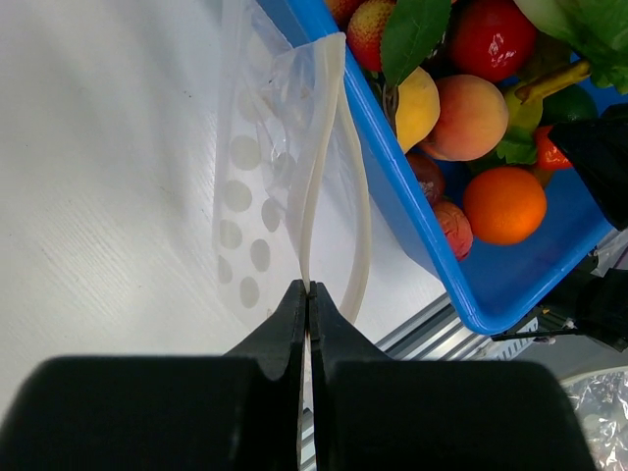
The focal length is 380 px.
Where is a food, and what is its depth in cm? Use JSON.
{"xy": [504, 203], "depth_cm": 34.9}
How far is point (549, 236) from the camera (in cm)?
36.9
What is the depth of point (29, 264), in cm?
28.9
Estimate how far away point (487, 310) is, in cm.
33.2
